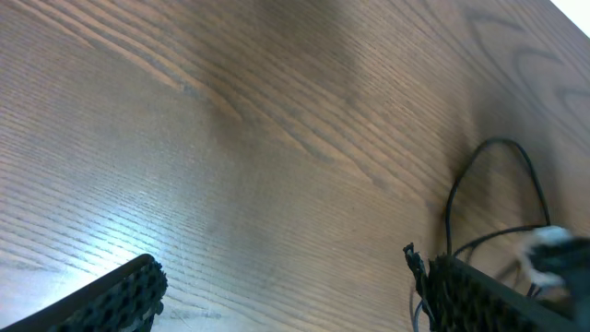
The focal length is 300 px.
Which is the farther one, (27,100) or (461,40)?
(461,40)

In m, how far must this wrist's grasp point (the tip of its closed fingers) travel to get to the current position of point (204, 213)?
0.204

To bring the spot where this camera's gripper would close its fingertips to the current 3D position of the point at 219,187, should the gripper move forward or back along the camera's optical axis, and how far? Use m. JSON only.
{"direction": "forward", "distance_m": 0.188}

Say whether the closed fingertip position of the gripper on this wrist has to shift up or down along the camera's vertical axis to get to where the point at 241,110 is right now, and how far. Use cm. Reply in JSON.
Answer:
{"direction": "up", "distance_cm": 8.8}

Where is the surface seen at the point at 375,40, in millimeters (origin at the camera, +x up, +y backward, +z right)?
(140, -331, 87)

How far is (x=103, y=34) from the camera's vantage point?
0.246 m

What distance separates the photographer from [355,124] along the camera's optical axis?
12.90 inches

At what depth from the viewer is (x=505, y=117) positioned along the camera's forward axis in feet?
1.319

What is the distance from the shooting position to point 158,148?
0.866 feet

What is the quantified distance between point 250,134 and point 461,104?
0.271 m

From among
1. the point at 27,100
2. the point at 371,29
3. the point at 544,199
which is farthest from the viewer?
the point at 544,199

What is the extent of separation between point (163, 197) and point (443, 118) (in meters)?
0.328

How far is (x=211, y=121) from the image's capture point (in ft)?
0.912

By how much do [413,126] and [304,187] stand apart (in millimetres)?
152

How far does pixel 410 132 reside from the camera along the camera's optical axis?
0.352 metres

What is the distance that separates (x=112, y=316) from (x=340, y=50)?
30.7 centimetres

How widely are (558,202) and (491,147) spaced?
163 mm

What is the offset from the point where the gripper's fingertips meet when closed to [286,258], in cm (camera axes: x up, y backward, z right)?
(-6.1, -21.3, -1.1)

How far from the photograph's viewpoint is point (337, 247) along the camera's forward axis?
32.7cm

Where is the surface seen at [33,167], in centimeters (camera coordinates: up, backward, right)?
(-0.1, -23.5, -21.0)

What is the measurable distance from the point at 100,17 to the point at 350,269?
1.109 feet

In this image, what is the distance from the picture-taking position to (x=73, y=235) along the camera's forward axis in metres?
0.246

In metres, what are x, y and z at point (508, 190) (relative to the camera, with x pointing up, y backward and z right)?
(-0.033, -0.410, 0.291)

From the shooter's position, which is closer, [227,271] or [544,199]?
[227,271]

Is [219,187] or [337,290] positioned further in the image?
[337,290]

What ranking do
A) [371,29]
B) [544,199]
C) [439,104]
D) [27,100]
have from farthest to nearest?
[544,199]
[439,104]
[371,29]
[27,100]

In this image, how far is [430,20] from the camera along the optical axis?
1.162 ft
